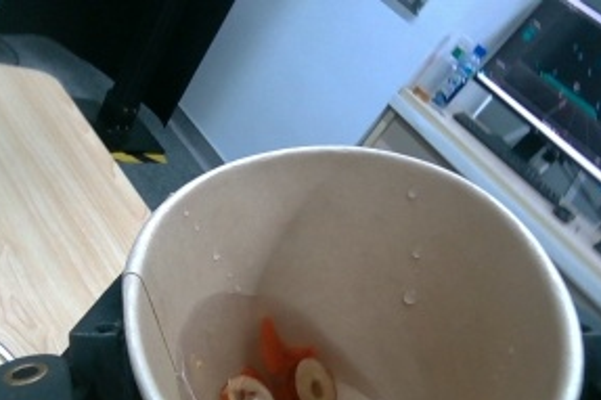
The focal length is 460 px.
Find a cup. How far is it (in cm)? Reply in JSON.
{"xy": [424, 273], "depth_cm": 10.8}
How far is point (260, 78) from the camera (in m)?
1.666
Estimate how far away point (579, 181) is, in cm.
166.3
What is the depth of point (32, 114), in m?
0.552
